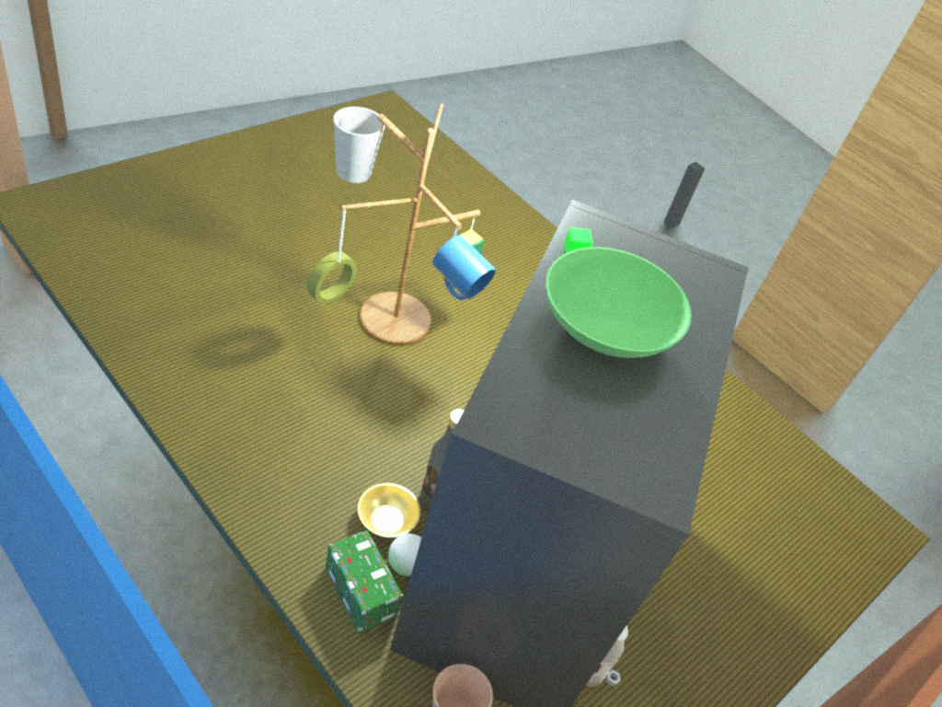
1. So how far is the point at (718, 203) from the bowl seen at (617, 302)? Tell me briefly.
266cm or so.
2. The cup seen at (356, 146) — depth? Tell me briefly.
Somewhere near 155cm.
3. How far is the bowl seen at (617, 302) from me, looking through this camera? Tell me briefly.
Close to 116cm.
